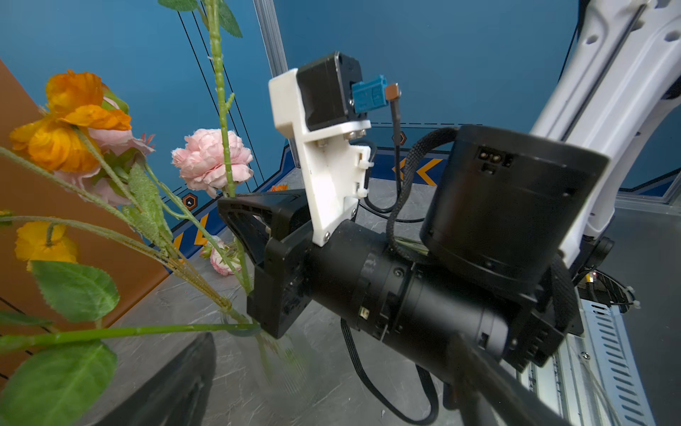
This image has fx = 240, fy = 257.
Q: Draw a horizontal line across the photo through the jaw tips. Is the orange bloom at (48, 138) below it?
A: No.
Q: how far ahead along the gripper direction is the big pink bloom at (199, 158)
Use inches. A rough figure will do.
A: 7 in.
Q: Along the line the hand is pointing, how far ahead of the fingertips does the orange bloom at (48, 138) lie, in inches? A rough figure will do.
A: About 4 in.
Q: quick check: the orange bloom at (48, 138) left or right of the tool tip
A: Left.
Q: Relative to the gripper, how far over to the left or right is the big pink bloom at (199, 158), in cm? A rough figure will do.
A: It's 13 cm to the left.
